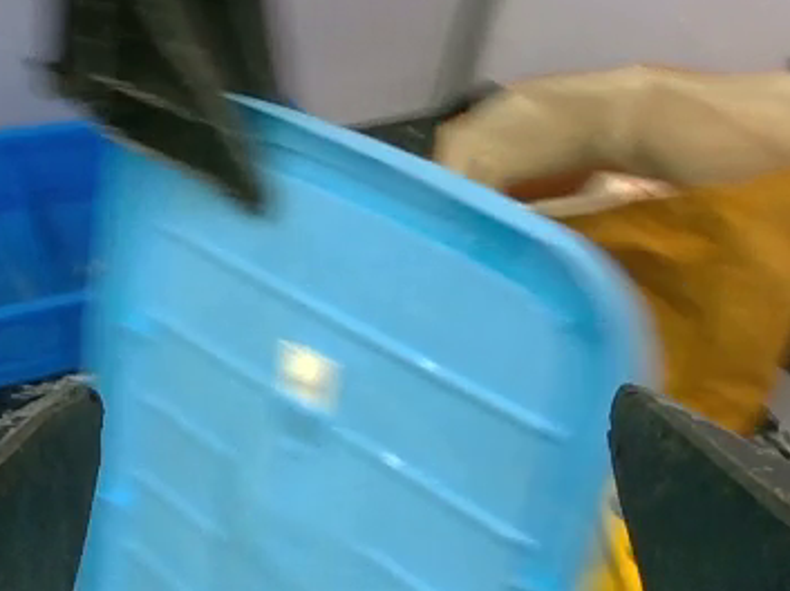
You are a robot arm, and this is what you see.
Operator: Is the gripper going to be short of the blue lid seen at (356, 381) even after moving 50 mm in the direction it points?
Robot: Yes.
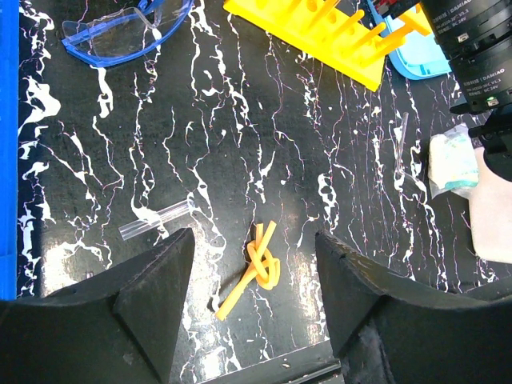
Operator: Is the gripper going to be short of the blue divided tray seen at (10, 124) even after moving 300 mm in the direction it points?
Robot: No.
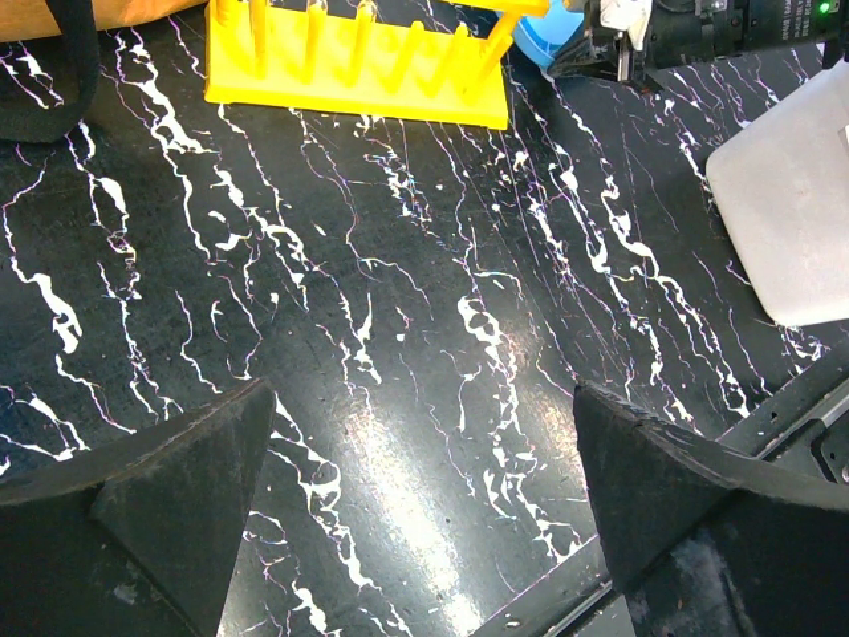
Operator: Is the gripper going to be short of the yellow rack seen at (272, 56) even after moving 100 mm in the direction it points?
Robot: Yes.
